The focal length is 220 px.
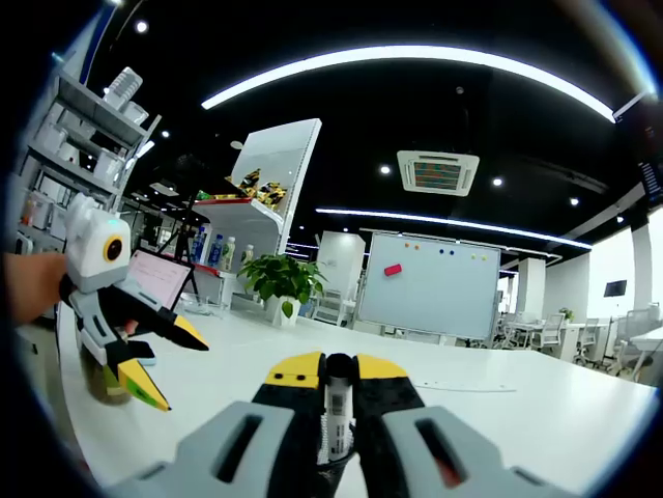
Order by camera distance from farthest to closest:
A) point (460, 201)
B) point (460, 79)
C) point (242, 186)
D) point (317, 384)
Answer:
point (460, 201)
point (460, 79)
point (242, 186)
point (317, 384)

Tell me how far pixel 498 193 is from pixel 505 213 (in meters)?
0.724

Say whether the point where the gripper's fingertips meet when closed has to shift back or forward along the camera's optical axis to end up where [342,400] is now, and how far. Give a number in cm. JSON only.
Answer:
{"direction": "back", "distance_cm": 2.9}

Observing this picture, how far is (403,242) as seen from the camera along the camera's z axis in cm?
138.1

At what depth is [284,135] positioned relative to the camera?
144.3 centimetres

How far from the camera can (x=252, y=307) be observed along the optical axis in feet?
3.654

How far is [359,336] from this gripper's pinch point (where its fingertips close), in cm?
90.0

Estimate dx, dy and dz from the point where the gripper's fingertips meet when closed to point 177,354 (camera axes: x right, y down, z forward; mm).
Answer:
(-346, 159, 185)

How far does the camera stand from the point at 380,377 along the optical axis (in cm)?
7.9

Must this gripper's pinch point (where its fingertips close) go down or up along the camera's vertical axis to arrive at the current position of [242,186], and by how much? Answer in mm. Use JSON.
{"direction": "up", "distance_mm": 386}

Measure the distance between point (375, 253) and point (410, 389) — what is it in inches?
53.99

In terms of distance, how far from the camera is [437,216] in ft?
13.866

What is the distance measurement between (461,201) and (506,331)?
10.025ft

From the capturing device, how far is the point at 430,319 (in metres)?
1.223

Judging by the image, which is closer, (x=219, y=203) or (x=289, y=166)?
(x=219, y=203)

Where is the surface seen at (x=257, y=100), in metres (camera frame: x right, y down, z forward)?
(-1.171, -2.070, 2.352)

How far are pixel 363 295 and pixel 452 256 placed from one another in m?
0.625

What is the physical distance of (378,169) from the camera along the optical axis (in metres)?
3.498

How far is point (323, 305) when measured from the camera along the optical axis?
12.389 ft

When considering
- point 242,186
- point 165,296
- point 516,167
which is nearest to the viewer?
point 165,296

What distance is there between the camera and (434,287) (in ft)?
4.118

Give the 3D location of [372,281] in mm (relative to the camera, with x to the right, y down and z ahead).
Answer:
(197, 208, 1388)

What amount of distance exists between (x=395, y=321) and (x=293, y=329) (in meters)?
0.698

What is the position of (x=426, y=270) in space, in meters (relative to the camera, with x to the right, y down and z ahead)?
(0.529, 0.131, 1.296)

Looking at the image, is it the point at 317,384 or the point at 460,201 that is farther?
the point at 460,201

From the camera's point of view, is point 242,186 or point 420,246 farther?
point 420,246

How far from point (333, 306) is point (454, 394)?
11.301 ft
